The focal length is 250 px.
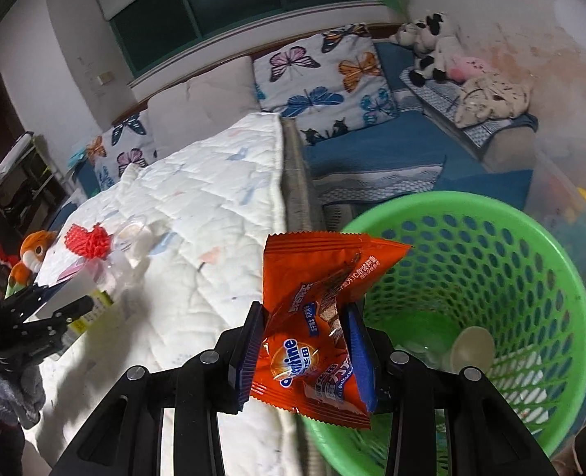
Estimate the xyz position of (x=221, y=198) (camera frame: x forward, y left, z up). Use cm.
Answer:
(32.8, 9.6, 5.4)

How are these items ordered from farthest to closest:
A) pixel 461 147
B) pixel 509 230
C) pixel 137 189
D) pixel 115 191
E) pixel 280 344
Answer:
pixel 461 147
pixel 115 191
pixel 137 189
pixel 509 230
pixel 280 344

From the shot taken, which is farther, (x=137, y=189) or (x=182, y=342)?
(x=137, y=189)

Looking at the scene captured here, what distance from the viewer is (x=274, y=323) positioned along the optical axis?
0.12 m

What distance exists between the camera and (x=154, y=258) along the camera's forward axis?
0.29 meters

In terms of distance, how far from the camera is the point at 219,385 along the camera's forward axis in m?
0.07

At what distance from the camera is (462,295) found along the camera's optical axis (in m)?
0.28

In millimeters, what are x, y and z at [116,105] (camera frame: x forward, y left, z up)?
(1356, 1336, 997)

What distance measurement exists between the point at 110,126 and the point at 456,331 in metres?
2.07

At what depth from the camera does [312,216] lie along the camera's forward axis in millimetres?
289

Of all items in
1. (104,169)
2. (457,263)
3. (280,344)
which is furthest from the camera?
(104,169)

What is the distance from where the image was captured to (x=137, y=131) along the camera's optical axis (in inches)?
41.18

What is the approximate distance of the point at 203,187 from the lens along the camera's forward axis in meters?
0.37

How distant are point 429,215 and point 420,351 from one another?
223 mm

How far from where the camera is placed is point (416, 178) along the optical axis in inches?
26.61

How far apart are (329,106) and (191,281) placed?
96.0 cm

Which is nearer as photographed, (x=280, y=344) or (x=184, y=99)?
(x=280, y=344)

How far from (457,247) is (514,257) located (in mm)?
71

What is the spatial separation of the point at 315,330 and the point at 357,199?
632 millimetres

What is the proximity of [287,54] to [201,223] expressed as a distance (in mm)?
946

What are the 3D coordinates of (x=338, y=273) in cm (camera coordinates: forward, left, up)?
(10.4, -1.9, -1.5)

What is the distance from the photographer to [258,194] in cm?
30.4

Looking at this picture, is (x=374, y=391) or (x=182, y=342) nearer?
(x=374, y=391)
